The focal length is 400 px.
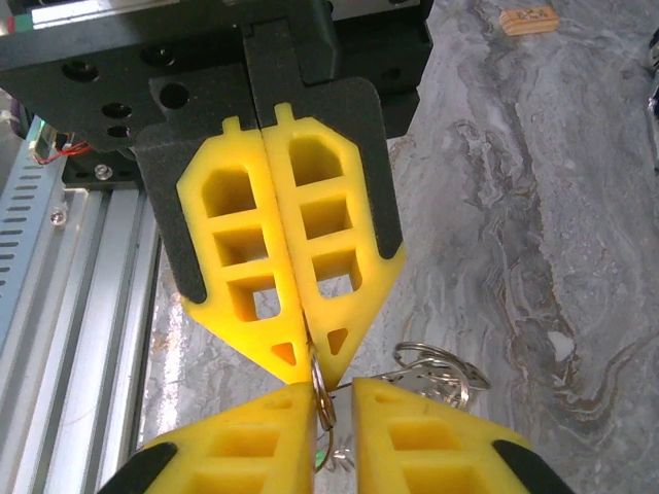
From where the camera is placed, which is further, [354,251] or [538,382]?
[538,382]

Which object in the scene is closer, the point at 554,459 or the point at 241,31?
the point at 241,31

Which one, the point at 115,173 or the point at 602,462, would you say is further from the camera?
the point at 115,173

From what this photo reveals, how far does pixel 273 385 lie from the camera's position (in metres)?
0.267

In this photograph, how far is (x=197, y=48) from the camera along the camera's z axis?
86mm

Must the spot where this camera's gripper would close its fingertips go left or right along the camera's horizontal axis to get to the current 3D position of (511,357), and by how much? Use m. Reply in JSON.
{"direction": "right", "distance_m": 0.126}

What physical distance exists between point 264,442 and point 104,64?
8.3cm

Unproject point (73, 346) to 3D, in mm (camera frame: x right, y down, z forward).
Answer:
(-178, 68, 275)

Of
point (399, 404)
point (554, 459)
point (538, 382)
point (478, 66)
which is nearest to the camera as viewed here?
point (399, 404)

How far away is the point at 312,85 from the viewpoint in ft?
0.282

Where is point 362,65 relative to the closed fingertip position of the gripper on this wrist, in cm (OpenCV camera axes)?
(0.8, -8.7, 2.0)

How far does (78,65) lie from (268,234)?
5.5 cm

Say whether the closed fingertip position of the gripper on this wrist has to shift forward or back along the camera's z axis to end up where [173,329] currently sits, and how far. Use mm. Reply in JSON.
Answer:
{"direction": "forward", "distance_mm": 189}

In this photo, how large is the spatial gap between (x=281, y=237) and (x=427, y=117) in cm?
34.7

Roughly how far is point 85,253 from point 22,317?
6.0 centimetres

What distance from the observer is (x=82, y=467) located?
0.240 meters

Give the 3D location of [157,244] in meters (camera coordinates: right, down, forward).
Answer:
(-0.139, -0.002, 0.320)

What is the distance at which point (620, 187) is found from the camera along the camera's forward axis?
36.1 cm

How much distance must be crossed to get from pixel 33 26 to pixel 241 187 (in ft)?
0.184

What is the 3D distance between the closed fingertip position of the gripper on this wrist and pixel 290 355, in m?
0.015

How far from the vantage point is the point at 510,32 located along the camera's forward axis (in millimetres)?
464

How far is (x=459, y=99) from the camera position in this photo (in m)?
0.409

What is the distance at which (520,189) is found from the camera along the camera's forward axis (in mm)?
355

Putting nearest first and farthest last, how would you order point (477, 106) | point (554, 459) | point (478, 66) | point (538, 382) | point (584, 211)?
point (554, 459) < point (538, 382) < point (584, 211) < point (477, 106) < point (478, 66)

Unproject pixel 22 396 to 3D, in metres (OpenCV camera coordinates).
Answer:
(-0.200, 0.097, 0.258)

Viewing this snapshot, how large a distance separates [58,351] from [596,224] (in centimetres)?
42.9

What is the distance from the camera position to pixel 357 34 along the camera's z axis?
109 millimetres
